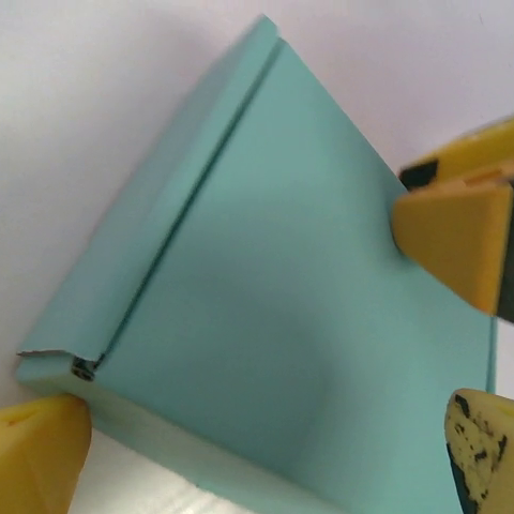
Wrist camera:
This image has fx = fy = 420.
Compared with the fingertips, the box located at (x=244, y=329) sits off to the side by six millimetres left.
The remaining forward travel before the fingers are even with the box is ten millimetres.
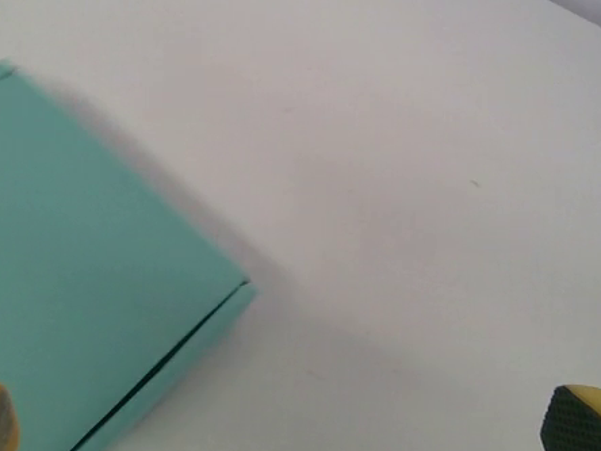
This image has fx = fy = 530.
Compared with the fingertips, the teal paper box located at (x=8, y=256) sits off to the side by one hundred one millimetres left.
The remaining forward travel before the fingers are even with the teal paper box is one hundred one millimetres.
